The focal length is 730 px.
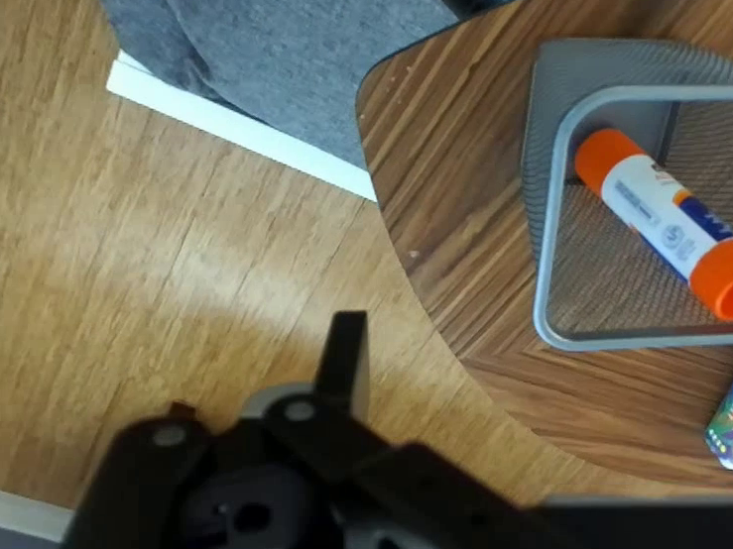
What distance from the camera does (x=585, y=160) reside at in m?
0.32

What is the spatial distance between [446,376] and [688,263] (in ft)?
4.71

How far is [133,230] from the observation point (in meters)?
1.51

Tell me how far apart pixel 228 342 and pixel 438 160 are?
1359 mm

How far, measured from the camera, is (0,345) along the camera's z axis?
1.66 metres

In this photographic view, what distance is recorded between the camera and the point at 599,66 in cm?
27.7

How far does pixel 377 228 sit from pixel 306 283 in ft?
0.65

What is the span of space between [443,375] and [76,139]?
908 mm

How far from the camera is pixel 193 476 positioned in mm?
103

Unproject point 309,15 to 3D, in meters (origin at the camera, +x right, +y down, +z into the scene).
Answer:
(-0.062, -0.289, 0.813)

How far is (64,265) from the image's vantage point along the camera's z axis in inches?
61.19

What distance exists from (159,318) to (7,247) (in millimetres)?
324

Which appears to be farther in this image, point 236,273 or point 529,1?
point 236,273

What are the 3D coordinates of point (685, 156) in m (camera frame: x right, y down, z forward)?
(0.144, -0.054, 0.316)

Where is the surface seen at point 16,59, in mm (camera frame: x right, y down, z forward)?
(-621, -384, 1351)

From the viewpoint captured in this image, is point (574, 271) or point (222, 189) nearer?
point (574, 271)

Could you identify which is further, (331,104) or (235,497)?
(331,104)

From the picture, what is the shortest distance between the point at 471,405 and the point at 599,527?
1.67 metres

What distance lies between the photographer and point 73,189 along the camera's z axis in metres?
1.47

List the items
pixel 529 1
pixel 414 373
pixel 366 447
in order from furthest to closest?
pixel 414 373
pixel 529 1
pixel 366 447

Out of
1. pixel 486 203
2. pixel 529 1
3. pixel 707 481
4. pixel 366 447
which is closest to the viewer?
pixel 366 447

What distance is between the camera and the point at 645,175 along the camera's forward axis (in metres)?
0.29

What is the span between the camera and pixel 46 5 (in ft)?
4.27
